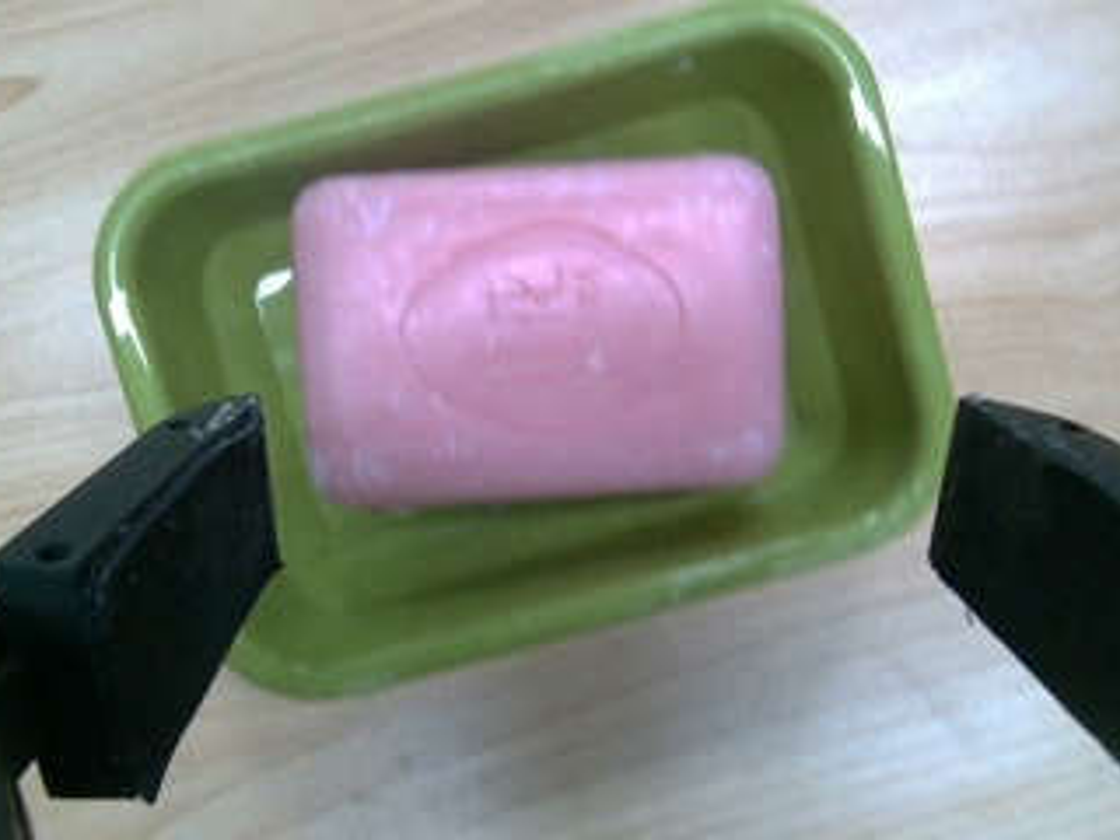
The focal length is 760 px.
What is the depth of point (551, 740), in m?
0.163
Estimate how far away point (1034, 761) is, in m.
0.165
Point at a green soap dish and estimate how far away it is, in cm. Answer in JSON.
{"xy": [887, 264], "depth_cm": 12.1}
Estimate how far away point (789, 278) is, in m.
0.142
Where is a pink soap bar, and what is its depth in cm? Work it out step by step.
Pixel: (540, 327)
Edge pixels: (301, 346), (787, 317)
Span in the image = √((787 - 301)² + (346 - 317)²) = 487 px
Real span ≈ 7.3 cm
Depth = focal length × real span / span in the image = 760 × 7.3 / 487 = 11.4 cm
